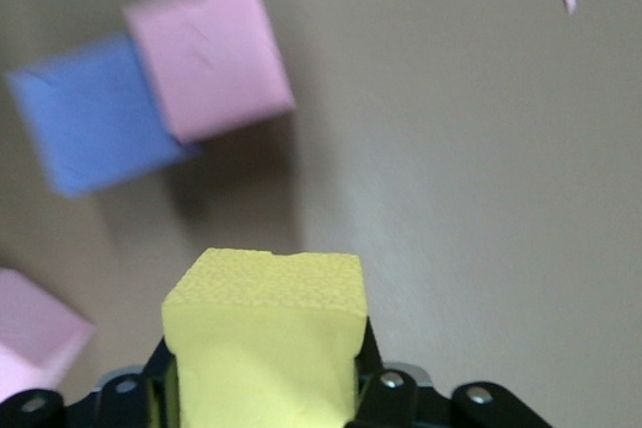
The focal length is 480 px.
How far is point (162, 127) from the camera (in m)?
0.23
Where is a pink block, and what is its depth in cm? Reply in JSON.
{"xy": [206, 41], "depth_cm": 22.7}
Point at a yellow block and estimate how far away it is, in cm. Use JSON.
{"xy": [266, 327], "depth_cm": 13.6}
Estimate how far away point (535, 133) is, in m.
0.29
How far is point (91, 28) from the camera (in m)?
0.28
